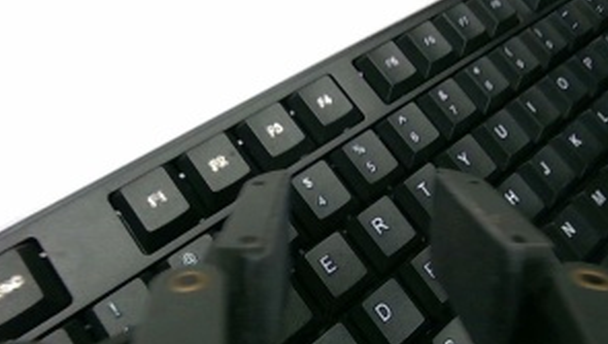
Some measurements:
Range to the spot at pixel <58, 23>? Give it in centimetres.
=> ~15.8 centimetres
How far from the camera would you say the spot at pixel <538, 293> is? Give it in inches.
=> ~2.7 inches
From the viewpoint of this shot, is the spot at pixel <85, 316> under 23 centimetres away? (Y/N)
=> Y
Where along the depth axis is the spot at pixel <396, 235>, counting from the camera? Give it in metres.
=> ~0.125 metres
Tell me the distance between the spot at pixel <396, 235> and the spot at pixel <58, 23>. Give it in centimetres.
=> ~13.5 centimetres
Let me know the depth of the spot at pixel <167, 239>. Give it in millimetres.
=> ~117 millimetres
